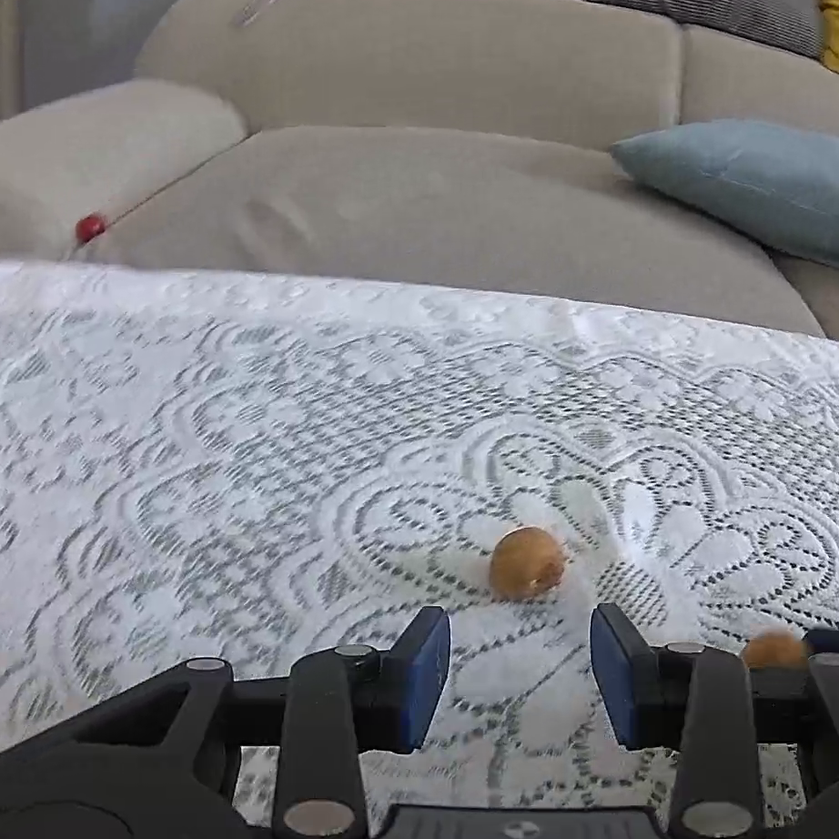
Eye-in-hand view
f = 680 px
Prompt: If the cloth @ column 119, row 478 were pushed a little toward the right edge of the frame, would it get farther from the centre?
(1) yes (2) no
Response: (2)

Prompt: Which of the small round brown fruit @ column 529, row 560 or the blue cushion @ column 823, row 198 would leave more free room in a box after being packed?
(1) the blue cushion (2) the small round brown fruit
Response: (2)

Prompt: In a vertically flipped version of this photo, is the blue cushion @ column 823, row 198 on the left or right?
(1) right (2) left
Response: (1)

